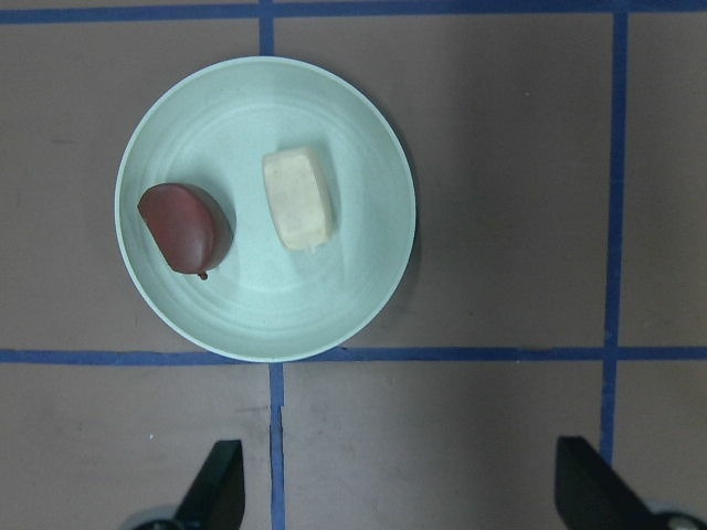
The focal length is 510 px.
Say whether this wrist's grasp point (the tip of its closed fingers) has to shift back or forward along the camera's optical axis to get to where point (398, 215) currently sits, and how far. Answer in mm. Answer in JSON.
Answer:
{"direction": "forward", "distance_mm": 185}

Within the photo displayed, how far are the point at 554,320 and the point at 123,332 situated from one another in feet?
1.021

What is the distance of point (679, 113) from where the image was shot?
0.350m

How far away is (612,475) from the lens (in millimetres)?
122

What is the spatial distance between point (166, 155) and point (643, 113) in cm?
32.9

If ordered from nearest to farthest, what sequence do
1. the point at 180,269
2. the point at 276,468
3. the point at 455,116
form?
the point at 180,269 < the point at 455,116 < the point at 276,468

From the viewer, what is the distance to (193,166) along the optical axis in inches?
14.00

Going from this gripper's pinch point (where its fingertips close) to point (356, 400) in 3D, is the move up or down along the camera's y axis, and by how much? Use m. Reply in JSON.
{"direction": "down", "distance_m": 0.041}

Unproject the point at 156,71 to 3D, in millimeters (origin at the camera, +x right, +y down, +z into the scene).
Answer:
(-140, -134, 354)

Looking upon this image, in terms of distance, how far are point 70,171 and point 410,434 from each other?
0.309 meters

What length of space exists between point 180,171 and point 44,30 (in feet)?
0.446

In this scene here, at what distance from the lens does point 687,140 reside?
0.351m

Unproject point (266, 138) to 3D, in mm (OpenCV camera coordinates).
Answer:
(-63, -87, 353)

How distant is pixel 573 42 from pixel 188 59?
264 millimetres

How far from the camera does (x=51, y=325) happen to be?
1.222 ft

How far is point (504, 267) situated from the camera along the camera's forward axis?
0.362 metres

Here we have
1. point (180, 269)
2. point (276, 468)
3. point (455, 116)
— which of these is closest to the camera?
point (180, 269)

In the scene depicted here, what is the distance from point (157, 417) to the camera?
0.378 m

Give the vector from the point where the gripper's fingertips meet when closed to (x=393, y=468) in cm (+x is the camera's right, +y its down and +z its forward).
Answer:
(1.4, 9.3, 21.7)

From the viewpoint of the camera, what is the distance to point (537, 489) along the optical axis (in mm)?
377

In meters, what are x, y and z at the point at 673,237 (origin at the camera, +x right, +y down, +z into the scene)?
(0.221, -0.018, 0.358)

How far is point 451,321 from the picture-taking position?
36.7 cm

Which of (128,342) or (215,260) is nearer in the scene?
(215,260)

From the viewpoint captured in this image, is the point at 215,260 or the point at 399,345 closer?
the point at 215,260

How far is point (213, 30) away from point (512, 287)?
27.4 cm

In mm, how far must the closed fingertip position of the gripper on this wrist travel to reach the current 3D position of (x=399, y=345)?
209
